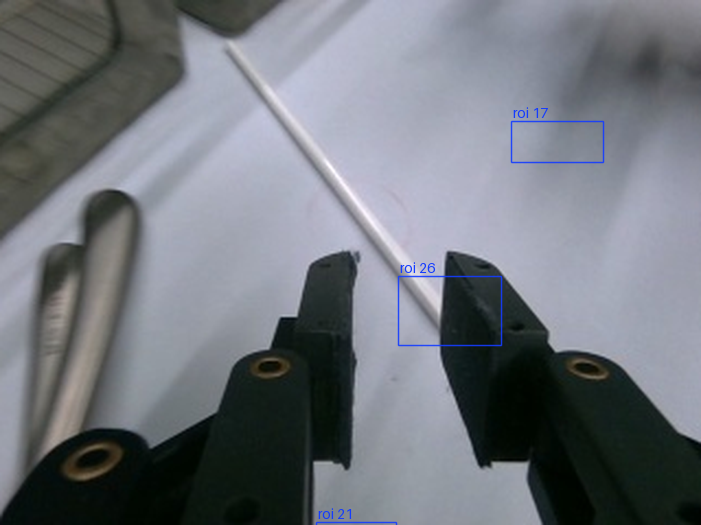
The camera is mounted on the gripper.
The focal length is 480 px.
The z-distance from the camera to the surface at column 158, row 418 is 5.4 in.
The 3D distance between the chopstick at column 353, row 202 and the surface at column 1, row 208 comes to 4.5 in.
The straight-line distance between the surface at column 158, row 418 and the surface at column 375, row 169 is 4.7 in.
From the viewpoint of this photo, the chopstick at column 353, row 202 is 7.2 in away.
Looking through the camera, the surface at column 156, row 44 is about 6.9 in away.
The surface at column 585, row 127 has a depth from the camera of 8.9 in.
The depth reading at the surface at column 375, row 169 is 7.6 in.
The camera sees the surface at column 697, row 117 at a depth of 9.6 in.
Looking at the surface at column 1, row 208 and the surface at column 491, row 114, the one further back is the surface at column 491, row 114.
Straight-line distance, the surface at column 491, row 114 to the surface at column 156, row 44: 5.7 in.
